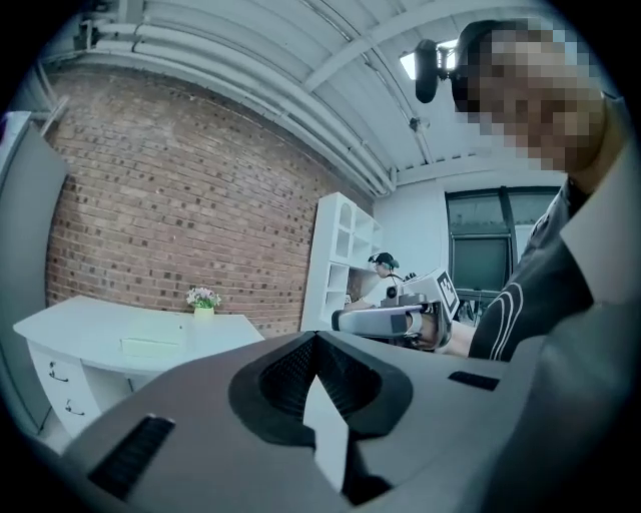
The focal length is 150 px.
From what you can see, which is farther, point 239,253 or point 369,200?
point 369,200

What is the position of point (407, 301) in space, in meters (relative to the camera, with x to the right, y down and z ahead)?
(0.121, 0.060, 0.183)

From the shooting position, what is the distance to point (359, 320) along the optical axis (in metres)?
0.143

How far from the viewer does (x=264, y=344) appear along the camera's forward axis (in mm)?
88

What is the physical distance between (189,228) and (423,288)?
1.215 meters

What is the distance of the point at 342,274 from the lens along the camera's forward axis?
1.450 metres

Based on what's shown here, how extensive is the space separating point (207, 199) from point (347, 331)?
1211 mm

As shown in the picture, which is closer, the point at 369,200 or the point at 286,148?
the point at 286,148

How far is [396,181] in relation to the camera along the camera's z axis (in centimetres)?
214.3

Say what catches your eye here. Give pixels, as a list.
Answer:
- folder (151, 346)

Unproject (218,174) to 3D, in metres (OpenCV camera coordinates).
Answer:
(-0.743, -0.616, 0.936)

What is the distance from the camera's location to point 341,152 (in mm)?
1547

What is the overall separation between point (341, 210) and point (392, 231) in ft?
3.832

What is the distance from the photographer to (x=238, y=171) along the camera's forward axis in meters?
1.041

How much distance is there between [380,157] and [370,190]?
553mm

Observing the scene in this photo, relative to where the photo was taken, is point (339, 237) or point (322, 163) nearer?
point (339, 237)

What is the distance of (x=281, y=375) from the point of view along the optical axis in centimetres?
6.9

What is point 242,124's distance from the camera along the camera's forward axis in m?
1.009
